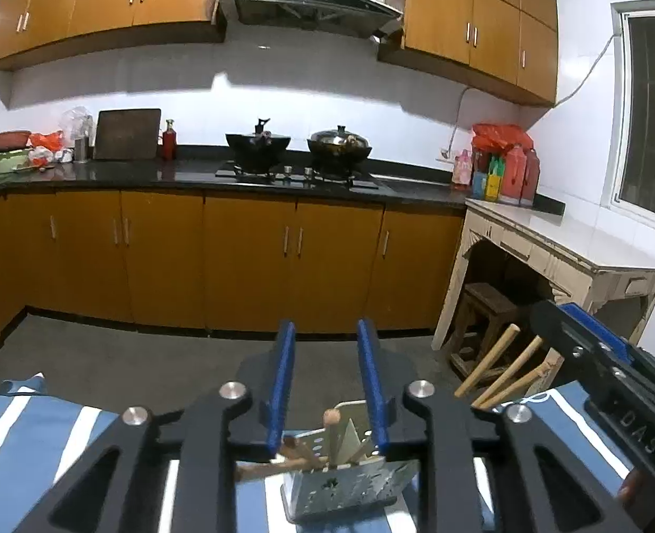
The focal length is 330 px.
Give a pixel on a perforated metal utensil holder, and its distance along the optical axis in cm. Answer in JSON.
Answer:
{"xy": [349, 489], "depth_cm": 24.9}

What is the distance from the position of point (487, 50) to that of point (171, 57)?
5.779 feet

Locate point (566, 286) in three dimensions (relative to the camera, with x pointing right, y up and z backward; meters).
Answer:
(0.740, -0.073, -0.804)

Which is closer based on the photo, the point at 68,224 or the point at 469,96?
the point at 68,224

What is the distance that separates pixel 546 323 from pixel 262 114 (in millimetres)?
1788

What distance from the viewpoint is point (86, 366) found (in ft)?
3.622

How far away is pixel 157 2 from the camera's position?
3.181 feet

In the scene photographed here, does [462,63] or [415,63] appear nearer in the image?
[462,63]

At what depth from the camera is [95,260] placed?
122.6 cm

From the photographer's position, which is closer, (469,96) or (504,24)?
(504,24)

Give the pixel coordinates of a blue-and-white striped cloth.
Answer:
(37,439)

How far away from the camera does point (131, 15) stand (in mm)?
966

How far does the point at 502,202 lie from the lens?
67.72 inches

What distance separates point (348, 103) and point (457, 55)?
0.679 meters

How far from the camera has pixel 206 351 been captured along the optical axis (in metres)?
1.408

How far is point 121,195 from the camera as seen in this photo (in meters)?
1.136

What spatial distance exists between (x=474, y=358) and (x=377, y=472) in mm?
1452

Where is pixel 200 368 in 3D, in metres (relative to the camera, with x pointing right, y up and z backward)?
(-0.554, -0.451, -1.296)

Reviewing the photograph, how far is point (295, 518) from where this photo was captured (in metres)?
0.271
